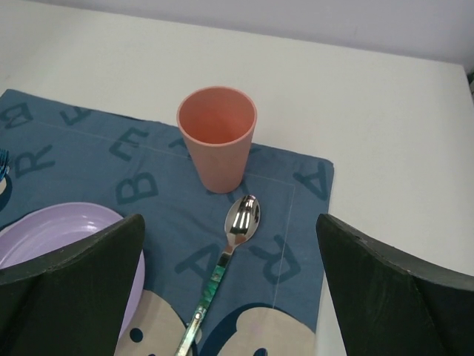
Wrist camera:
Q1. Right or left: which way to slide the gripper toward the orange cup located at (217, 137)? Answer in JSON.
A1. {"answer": "left"}

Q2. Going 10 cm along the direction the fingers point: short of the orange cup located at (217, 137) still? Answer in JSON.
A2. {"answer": true}

